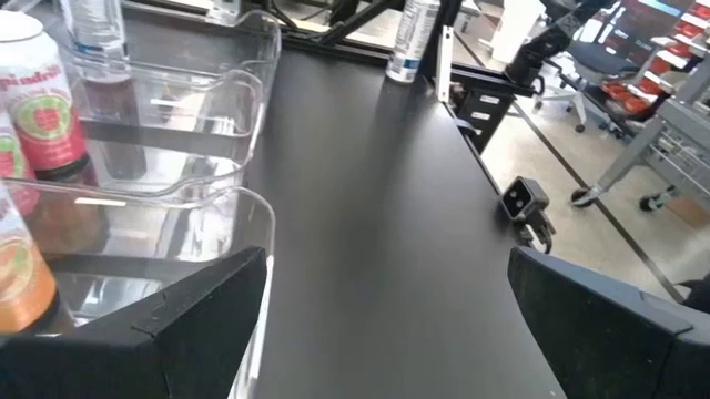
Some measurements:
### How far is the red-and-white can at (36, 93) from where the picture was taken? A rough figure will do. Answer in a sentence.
By my estimate, the red-and-white can at (36, 93) is 11 inches from the camera.

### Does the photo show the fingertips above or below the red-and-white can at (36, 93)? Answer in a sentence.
The fingertips appear below the red-and-white can at (36, 93) in the photo.

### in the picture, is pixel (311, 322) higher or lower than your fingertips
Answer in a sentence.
Pixel (311, 322) is lower in the picture.

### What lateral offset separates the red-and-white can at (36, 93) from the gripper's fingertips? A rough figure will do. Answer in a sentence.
With respect to the gripper tips, the lateral displacement of the red-and-white can at (36, 93) is 10 inches to the left.

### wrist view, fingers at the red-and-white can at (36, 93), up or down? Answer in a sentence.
As shown by the wrist cam, the gripper reaches the red-and-white can at (36, 93) in aim by moving up.

